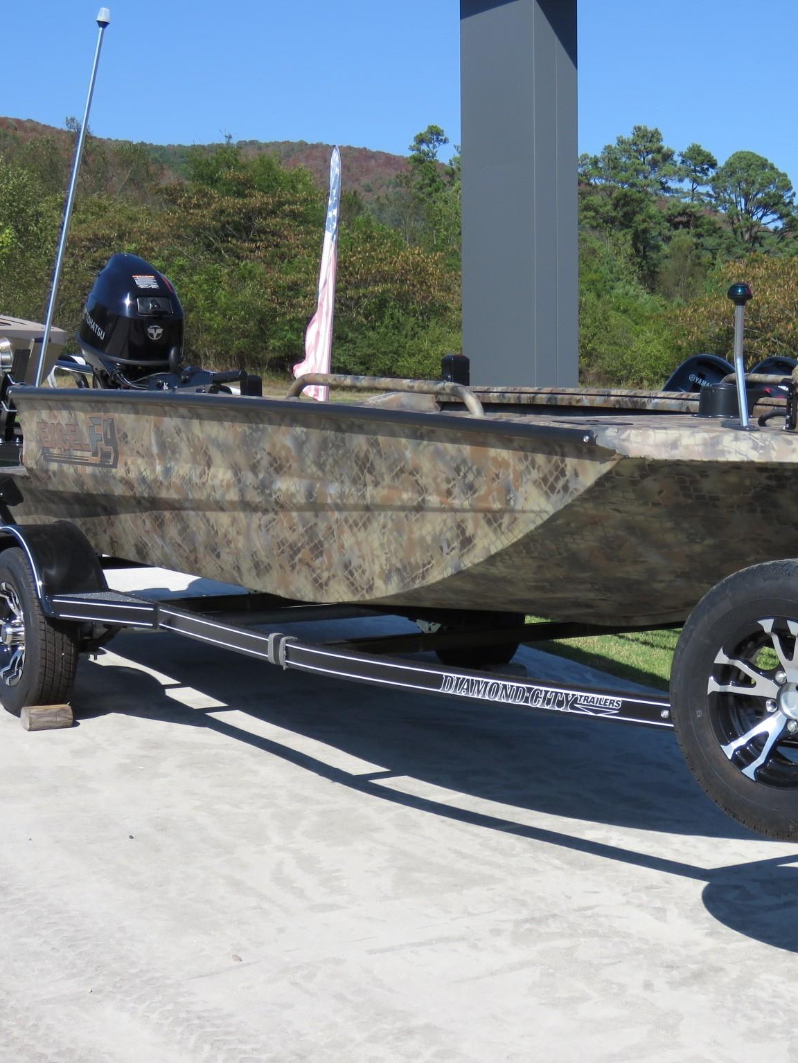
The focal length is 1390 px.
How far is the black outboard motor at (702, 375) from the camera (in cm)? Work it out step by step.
Endpoints: (663, 390), (730, 361)
Physical size ≈ 32.7 cm
Size in pixels = √((730 - 663)² + (390 - 361)²) = 73 px
Distance from the camera = focal length · physical size / size in pixels = 1390 · 32.7 / 73 = 622.6 cm
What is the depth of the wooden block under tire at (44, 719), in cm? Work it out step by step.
Endpoints: (19, 720), (73, 714)
Physical size ≈ 21.8 cm
Size in pixels = √((73 - 19)² + (720 - 714)²) = 54 px
Distance from the camera = focal length · physical size / size in pixels = 1390 · 21.8 / 54 = 561.1 cm
